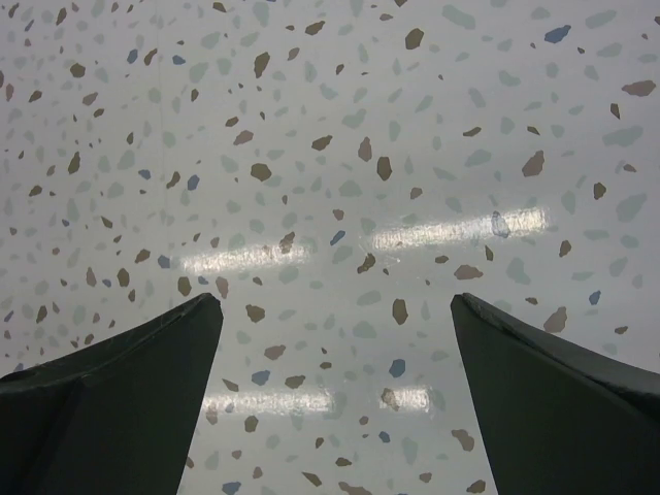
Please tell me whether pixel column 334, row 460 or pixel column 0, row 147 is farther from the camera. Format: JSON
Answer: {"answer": "pixel column 0, row 147"}
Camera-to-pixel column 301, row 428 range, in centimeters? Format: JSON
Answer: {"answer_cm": 34.4}
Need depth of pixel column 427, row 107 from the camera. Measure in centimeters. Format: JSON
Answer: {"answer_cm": 33.3}
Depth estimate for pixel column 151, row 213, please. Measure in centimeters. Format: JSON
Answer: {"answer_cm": 39.7}
